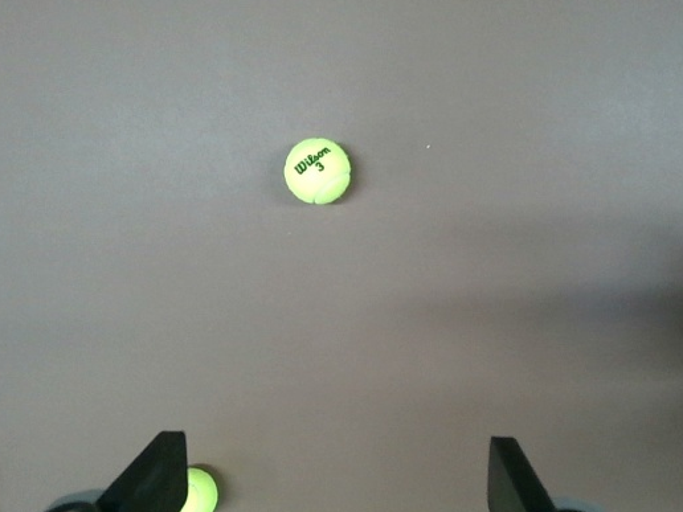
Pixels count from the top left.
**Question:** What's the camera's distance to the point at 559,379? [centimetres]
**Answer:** 59.7

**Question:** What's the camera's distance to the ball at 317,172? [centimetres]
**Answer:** 52.0

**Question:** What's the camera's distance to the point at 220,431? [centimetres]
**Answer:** 64.0

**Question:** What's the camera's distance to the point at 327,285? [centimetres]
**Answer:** 60.1

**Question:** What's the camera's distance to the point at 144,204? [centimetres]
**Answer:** 60.3

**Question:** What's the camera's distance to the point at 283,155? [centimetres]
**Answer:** 58.2

